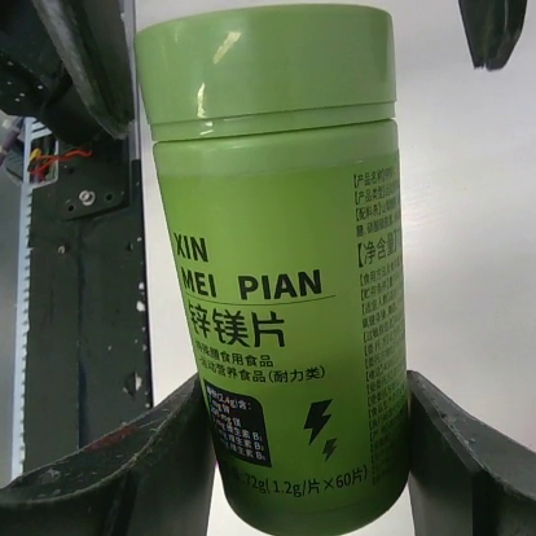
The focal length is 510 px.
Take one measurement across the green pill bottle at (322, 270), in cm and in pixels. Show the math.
True size: about 4.5 cm
Edges: (178, 277), (402, 267)
Size in the image = sqrt((402 - 178)^2 + (277 - 267)^2) = 224 px
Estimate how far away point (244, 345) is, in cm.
9.7
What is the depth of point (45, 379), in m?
0.43
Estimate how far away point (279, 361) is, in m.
0.10
